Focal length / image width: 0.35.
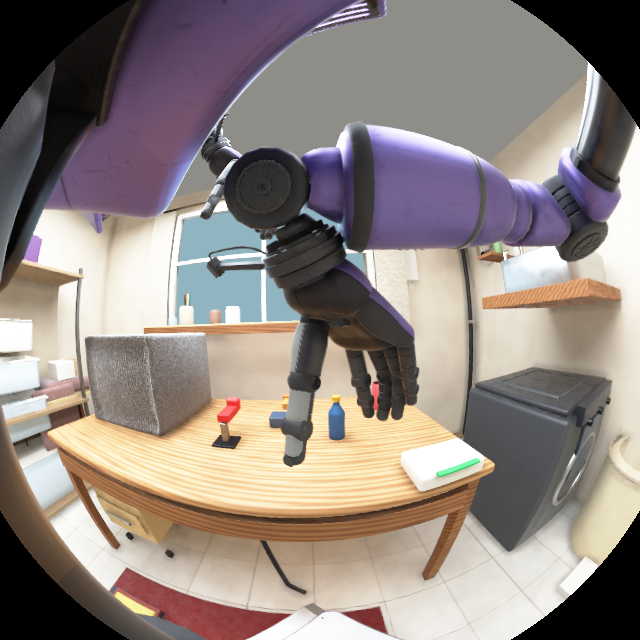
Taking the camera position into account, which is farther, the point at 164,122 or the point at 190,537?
the point at 190,537

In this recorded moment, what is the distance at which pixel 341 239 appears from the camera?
0.22 meters

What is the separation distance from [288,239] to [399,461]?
721 mm

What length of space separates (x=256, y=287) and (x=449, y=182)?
170.0 centimetres

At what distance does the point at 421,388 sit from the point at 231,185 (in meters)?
2.05

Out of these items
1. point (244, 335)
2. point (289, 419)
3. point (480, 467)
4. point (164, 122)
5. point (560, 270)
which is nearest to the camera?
point (164, 122)

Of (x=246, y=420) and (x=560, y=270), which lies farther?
(x=246, y=420)

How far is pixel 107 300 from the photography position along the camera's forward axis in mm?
1680

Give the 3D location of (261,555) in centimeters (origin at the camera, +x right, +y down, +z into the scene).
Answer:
(-31.4, 126.4, 69.5)

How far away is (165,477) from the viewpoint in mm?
450

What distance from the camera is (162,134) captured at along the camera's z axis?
2.76 inches

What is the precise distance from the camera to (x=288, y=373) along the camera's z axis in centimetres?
175.5

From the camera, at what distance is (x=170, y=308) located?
5.485 feet

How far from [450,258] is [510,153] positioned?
3.924ft

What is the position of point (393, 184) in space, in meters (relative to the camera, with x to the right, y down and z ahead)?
(0.057, -0.106, 0.147)

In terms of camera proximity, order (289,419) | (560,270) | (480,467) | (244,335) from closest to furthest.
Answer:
(289,419) < (480,467) < (560,270) < (244,335)

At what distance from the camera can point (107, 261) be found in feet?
5.55

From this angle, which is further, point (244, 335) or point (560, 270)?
point (244, 335)

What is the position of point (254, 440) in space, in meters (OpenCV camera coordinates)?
(-0.263, 0.484, 0.787)

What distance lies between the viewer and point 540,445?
0.50m

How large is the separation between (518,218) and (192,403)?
1.29 meters

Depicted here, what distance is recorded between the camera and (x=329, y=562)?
667 mm

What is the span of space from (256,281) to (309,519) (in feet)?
5.30
